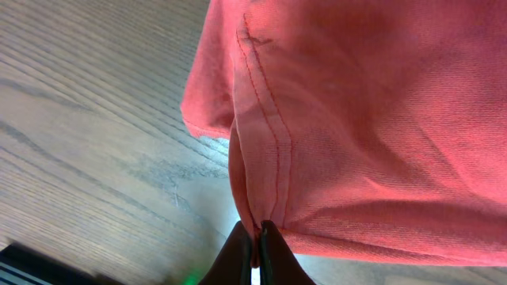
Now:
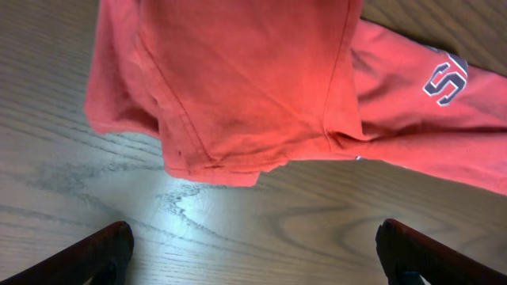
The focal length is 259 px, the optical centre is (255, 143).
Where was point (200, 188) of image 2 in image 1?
hidden
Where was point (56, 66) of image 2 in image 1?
[165, 60]
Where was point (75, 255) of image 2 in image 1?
on the gripper
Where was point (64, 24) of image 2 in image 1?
[177, 15]
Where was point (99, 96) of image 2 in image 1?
[197, 95]
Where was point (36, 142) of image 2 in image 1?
[141, 135]
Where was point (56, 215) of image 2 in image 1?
[149, 207]
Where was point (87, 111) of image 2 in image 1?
[183, 111]
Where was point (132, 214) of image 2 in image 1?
[216, 224]
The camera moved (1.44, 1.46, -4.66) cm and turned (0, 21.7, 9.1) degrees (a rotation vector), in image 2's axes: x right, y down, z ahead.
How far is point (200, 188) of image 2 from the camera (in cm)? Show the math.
In image 1: hidden, so can't triangulate
Estimated depth ≈ 25.5 cm
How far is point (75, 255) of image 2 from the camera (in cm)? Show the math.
In image 1: it moves with the camera, so can't triangulate
Estimated depth ≈ 6.6 cm
